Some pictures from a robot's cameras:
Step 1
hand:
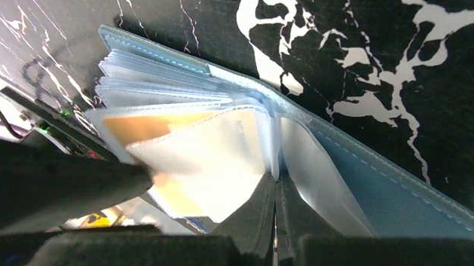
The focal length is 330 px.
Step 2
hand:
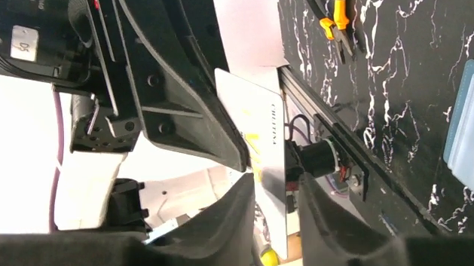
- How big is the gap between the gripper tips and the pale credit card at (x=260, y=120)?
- 2.9 cm
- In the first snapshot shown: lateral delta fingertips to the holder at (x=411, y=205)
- right: 4.4 cm
